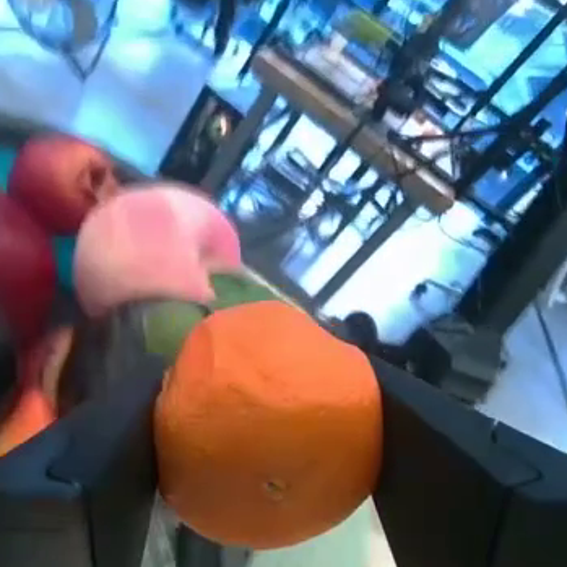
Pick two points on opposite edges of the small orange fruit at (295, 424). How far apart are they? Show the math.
Real span: about 3.7 cm
Edge pixels: (155, 424), (382, 424)
Span in pixels = 382 - 155 = 227 px
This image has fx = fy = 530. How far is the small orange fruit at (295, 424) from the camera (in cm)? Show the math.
Depth = focal length * real span / span in pixels = 530 * 3.7 / 227 = 8.6 cm
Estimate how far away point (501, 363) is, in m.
0.446
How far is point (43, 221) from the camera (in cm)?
21.9
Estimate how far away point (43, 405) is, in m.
0.159
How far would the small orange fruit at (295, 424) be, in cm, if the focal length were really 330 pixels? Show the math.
Depth = focal length * real span / span in pixels = 330 * 3.7 / 227 = 5.4 cm
